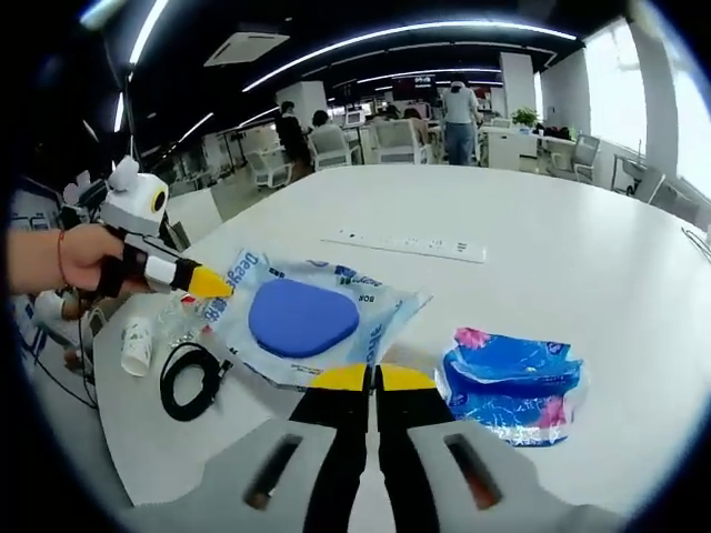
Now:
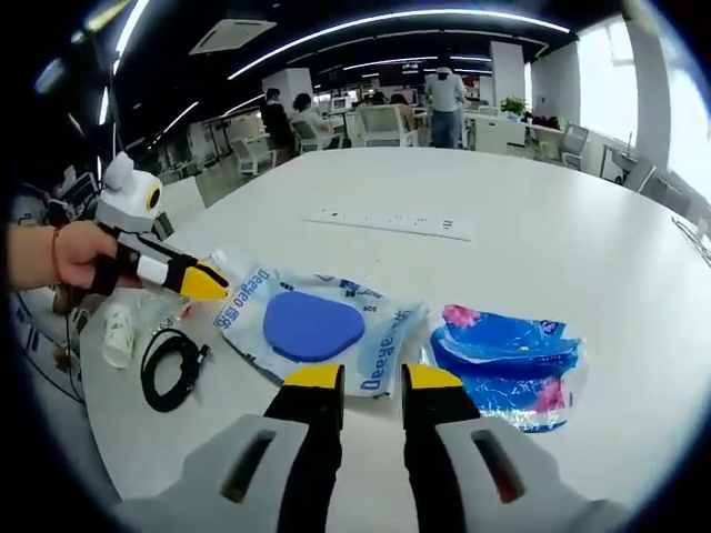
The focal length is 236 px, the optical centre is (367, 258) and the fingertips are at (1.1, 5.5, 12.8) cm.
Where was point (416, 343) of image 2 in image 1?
[430, 366]
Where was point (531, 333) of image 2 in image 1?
[537, 354]
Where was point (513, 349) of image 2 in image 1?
[520, 369]
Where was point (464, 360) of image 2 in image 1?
[474, 380]
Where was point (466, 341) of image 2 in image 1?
[476, 362]
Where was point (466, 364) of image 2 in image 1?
[475, 384]
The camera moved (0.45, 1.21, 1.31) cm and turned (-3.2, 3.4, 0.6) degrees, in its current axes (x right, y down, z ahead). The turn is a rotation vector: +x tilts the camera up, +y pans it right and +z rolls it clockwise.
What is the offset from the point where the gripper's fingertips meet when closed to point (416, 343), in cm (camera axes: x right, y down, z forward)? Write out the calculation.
Match in image 1: (430, 366)
Lens distortion: small
With the camera's turn undone = (430, 366) rotated by (3.2, -3.4, -0.6) degrees = (415, 349)
Parallax in y = 349 - 343 = 6 px, too small to triangulate
Depth: about 16.8 cm
Right of the camera: about 3.7 cm
Down from the camera: about 6.5 cm
Offset = (right, down, depth) - fingertips = (3.7, 6.5, 16.8) - (1.1, 5.5, 12.8) = (2.6, 1.0, 4.0) cm
Would closing now pinch that exact spot? no
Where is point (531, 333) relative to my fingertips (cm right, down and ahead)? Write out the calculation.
Match in image 1: (537, 354)
Lens distortion: too large to triangulate
Depth: about 16.4 cm
Right of the camera: about 14.6 cm
Down from the camera: about 6.7 cm
Offset = (right, down, depth) - fingertips = (14.6, 6.7, 16.4) - (1.1, 5.5, 12.8) = (13.5, 1.2, 3.6) cm
Would closing now pinch that exact spot? no
